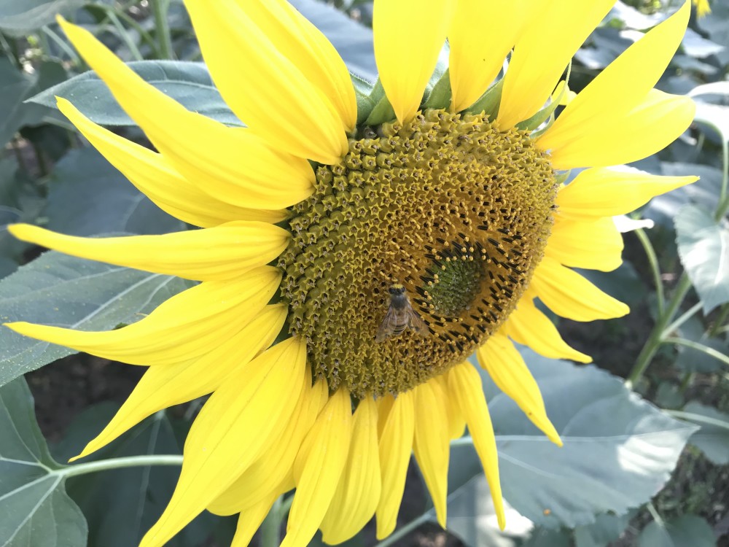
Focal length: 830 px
Question: Which lies at a shorter distance from the camera: the honey bee or the large leaf located at (589,452)?
Answer: honey bee

Question: Find the distance between the yellow petal located at (176,249) and the camera. Measure in centimeters.
Answer: 19.2

Question: the florets on disc or the green stem in background located at (119,464) nearer to camera
Answer: florets on disc

Question: Tell me if the surface at (218,288) is farther away than the surface at (509,346). Answer yes or no.
Answer: no

Question: Give the depth of the green sepal located at (545,111) relative to the camera. Measure in centimeters.
Answer: 23.9

Question: Is the surface at (391,469) farther from the camera than the surface at (536,82)? Answer yes or no.
Answer: yes

Question: Next, the distance between the honey bee located at (399,316) and the green sepal located at (545,111). Measure in centimeters.
Answer: 7.3

Question: what's the real distance the florets on disc located at (419,243) to the surface at (509,346)
Measure in centimeters.
Answer: 7.8

